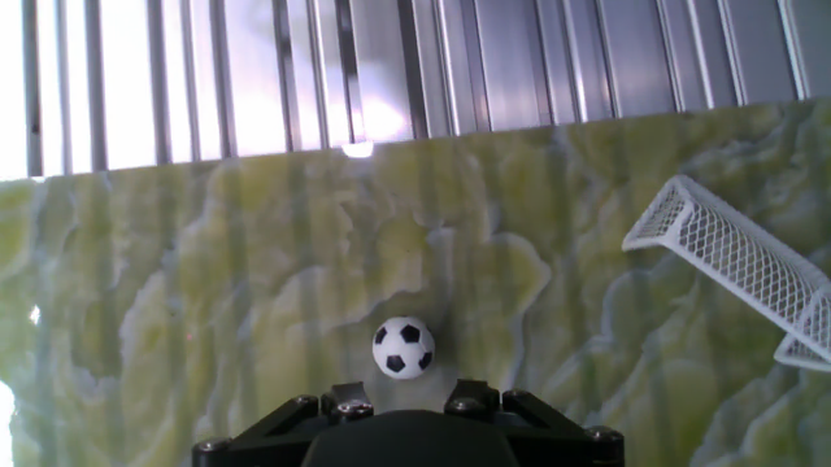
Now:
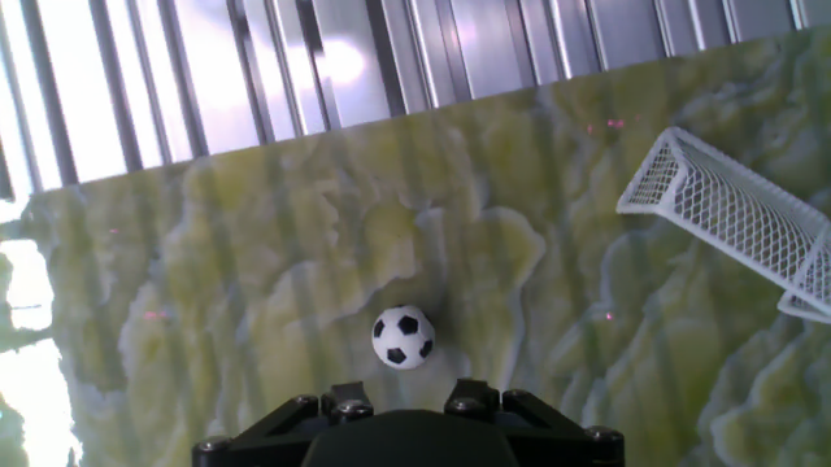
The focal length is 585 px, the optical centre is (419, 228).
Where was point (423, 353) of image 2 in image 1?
[422, 364]
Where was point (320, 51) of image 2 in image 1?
[354, 76]
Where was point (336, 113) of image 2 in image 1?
[362, 131]
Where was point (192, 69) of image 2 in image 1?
[233, 77]
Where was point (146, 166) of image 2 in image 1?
[175, 161]
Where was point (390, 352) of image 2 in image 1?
[389, 359]
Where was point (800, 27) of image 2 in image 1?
[802, 97]
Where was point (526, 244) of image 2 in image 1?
[532, 271]
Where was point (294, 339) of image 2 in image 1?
[294, 342]
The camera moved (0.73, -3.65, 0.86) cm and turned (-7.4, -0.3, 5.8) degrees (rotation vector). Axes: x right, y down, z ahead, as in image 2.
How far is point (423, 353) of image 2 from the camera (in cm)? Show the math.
In image 1: (422, 364)
Lens distortion: small
Without the rotation = (422, 364) rotated by (7.4, 0.3, -5.8) degrees = (435, 285)
Disparity in y = 285 − 353 = -68 px
Pixels from centre = 285 − 228 = 57 px
Depth = (focal length × move down − pixels from centre × move ahead) ÷ disparity = (585 × (-3.65) − 57 × 0.86) ÷ (-68) = (-2135.25 − 49.02) ÷ (-68) = -2184.27 ÷ (-68) = 32.1 cm
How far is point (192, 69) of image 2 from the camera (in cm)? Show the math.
In image 1: (233, 77)
Lens distortion: small
Without the rotation = (233, 77) rotated by (7.4, 0.3, -5.8) degrees = (210, 14)
Disparity in y = 14 − 69 = -55 px
Pixels from centre = 14 − 228 = -214 px
Depth = (focal length × move down − pixels from centre × move ahead) ÷ disparity = (585 × (-3.65) − (-214) × 0.86) ÷ (-55) = (-2135.25 − (-184.04)) ÷ (-55) = -1951.21 ÷ (-55) = 35.5 cm
